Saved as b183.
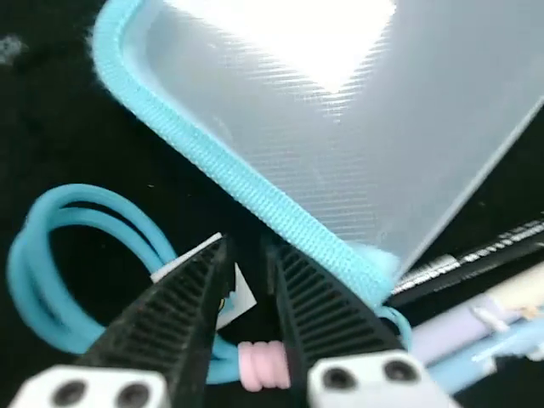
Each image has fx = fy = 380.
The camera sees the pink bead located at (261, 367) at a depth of 138 mm.
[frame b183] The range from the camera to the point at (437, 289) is 144 mm.
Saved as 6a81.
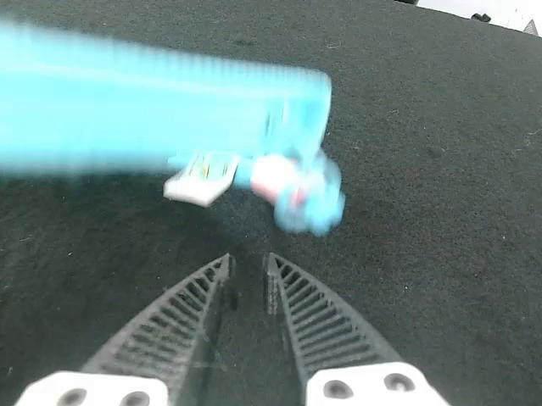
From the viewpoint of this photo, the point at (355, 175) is 238 mm away.
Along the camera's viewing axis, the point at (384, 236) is 215 mm out.
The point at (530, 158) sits 256 mm from the camera.
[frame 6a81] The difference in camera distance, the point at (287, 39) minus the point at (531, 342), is 120 mm.
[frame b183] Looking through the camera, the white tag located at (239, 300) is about 146 mm away.
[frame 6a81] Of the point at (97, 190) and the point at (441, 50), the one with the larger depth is the point at (441, 50).
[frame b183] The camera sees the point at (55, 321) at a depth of 130 mm.
